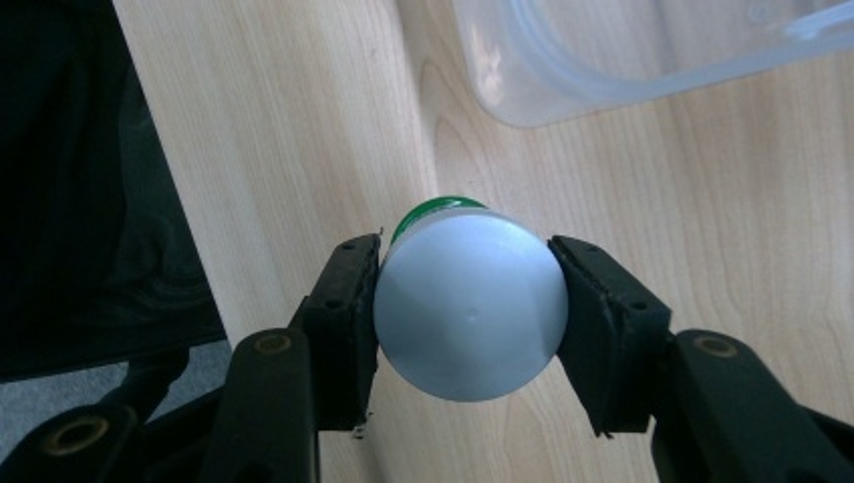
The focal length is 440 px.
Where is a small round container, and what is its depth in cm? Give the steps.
Position in the image: (470, 298)
Edges: (382, 262), (557, 350)
Size in the image = sqrt((557 - 382)**2 + (350 - 262)**2) = 196 px
Physical size ~ 4.0 cm
Distance from the camera = focal length * physical size / size in the image = 440 * 4.0 / 196 = 9.0 cm
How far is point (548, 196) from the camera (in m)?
0.221
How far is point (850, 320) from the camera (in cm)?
23.8
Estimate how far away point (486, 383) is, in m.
0.090
